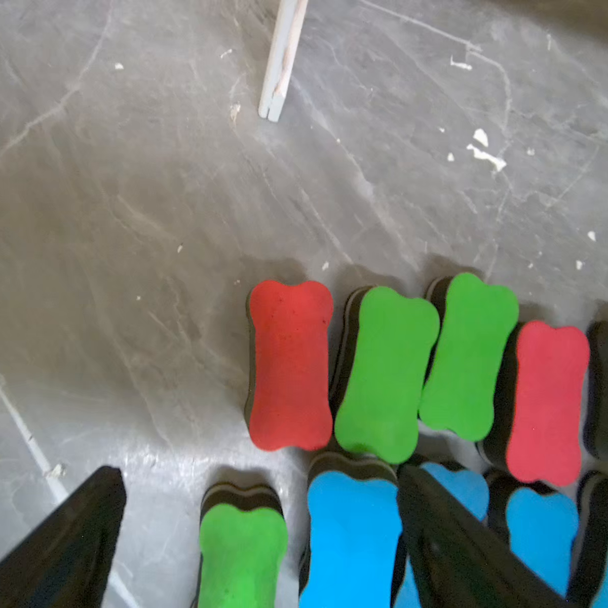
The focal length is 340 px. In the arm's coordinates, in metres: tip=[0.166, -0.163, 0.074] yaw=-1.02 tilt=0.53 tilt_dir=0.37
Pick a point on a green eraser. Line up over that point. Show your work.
Green eraser: pixel (390, 334)
Going straight down, the gripper lands at: (241, 417)
Gap right in the image ~ 0.069 m
Gap up in the image ~ 0.036 m
Image right, in the arm's axes = (cos(yaw), sin(yaw)) = (cos(-1.02), sin(-1.02)) = (0.523, -0.852)
Image up, in the arm's axes = (-sin(yaw), cos(yaw)) = (0.852, 0.523)
Move = gap right * image right + gap up * image up = 0.069 * (0.523, -0.852) + 0.036 * (0.852, 0.523) = (0.067, -0.040) m
New position = tip + move = (0.166, -0.163) + (0.067, -0.040) = (0.233, -0.203) m
Distance to move = sqrt(0.067**2 + (-0.040)**2) = 0.078 m
Already lined up (within 0.02 m)? 0.078 >= 0.02, so no
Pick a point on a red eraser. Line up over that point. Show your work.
Red eraser: pixel (289, 410)
Going straight down, the gripper lands at: (241, 417)
Gap right in the image ~ 0.021 m
Gap up in the image ~ 0.004 m
Image right, in the arm's axes = (cos(yaw), sin(yaw)) = (cos(-1.02), sin(-1.02)) = (0.523, -0.852)
Image up, in the arm's axes = (-sin(yaw), cos(yaw)) = (0.852, 0.523)
Move = gap right * image right + gap up * image up = 0.021 * (0.523, -0.852) + 0.004 * (0.852, 0.523) = (0.014, -0.016) m
New position = tip + move = (0.166, -0.163) + (0.014, -0.016) = (0.180, -0.179) m
Distance to move = sqrt(0.014**2 + (-0.016)**2) = 0.021 m
Already lined up (within 0.02 m)? 0.021 >= 0.02, so no
